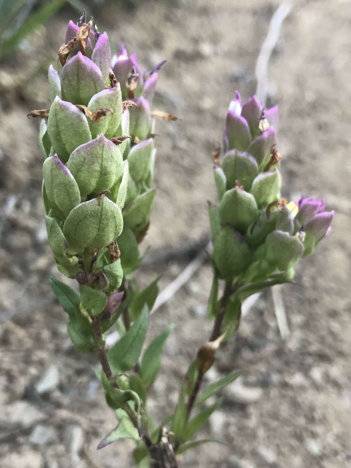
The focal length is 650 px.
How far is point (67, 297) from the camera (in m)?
0.119
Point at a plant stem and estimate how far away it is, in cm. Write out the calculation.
Position in the image: (212, 338)
Endpoints: (186, 420), (230, 282)
Size in pixels = √((230 − 186)² + (420 − 282)²) = 145 px
Real size ≈ 3.2 cm
Depth = focal length × real size / size in pixels = 650 × 3.2 / 145 = 14.3 cm
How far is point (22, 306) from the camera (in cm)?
20.0
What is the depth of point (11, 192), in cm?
22.5
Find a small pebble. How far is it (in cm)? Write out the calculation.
Position in the image: (242, 392)
Endpoints: (224, 389), (261, 396)
Size in pixels = √((261 − 224)² + (396 − 389)²) = 38 px
Real size ≈ 1.1 cm
Depth = focal length × real size / size in pixels = 650 × 1.1 / 38 = 18.8 cm
